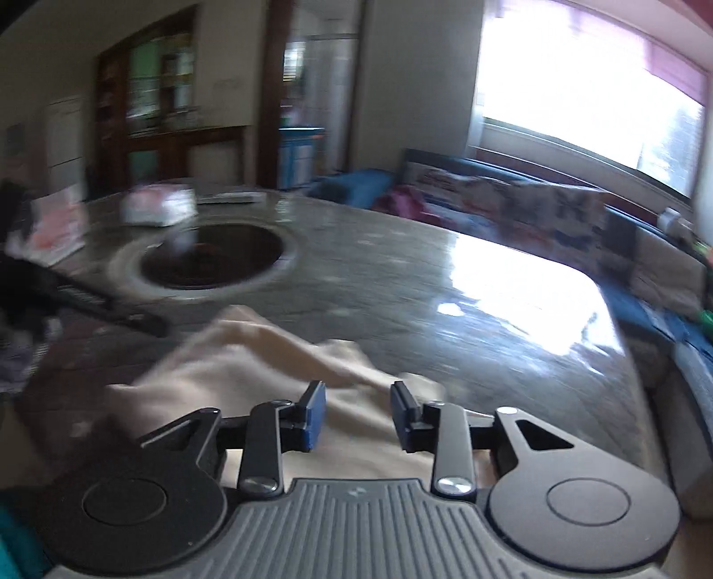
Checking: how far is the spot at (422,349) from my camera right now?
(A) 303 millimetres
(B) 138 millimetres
(A)
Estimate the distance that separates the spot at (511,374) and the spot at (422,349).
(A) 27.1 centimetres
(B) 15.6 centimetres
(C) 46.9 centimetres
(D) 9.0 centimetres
(D)
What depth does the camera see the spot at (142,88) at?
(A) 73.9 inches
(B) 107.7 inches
(B)
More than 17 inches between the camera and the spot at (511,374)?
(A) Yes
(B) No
(B)
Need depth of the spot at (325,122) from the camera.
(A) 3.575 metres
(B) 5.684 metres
(A)
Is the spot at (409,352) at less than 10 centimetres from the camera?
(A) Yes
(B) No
(B)
